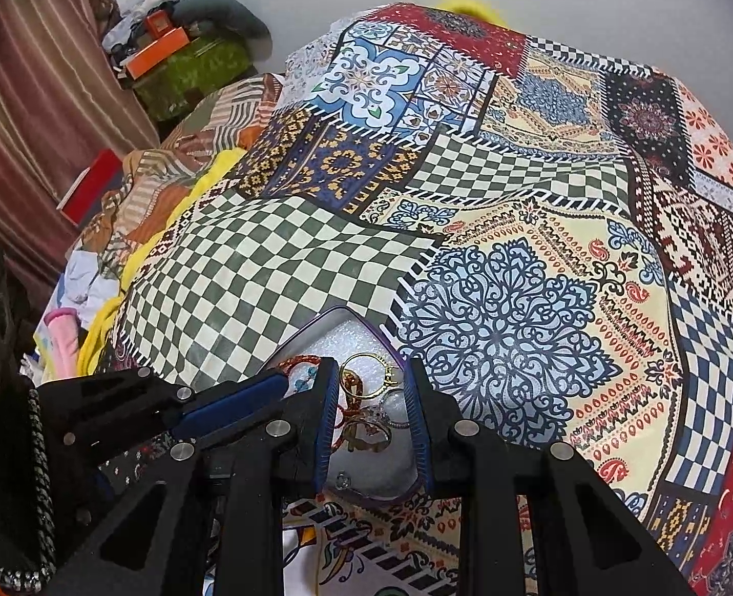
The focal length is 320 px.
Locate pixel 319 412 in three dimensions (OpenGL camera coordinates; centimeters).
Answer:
(-1.4, -3.3, -8.7)

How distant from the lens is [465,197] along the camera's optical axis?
246 mm

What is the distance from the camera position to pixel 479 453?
0.216 feet

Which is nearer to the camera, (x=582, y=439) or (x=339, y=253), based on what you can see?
(x=582, y=439)

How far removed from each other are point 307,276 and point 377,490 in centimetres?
13.9

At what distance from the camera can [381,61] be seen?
1.016 ft

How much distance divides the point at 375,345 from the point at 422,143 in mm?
239

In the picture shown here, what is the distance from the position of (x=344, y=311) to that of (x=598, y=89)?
51.9 cm

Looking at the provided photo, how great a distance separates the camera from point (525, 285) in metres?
0.17

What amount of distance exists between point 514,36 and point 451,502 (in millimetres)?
642

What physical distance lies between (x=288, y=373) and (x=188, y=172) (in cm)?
74.2

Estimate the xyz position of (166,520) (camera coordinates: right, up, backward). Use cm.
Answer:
(-4.2, -4.7, -4.4)

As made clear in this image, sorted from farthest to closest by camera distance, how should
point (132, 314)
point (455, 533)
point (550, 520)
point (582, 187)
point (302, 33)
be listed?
point (302, 33)
point (132, 314)
point (582, 187)
point (455, 533)
point (550, 520)

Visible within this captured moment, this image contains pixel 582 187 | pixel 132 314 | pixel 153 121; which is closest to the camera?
pixel 582 187

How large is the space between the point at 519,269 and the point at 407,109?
9.34 inches

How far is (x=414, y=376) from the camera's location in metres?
0.10

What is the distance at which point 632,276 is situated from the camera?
0.14 m

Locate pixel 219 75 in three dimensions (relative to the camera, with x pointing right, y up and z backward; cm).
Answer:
(-66.0, 99.0, -104.5)

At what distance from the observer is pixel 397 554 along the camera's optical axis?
10.8cm

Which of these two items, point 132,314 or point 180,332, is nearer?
point 180,332

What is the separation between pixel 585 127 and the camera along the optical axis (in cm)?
27.7

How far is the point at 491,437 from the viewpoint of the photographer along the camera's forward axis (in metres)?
0.07

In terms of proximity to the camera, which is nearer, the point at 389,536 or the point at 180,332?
the point at 389,536
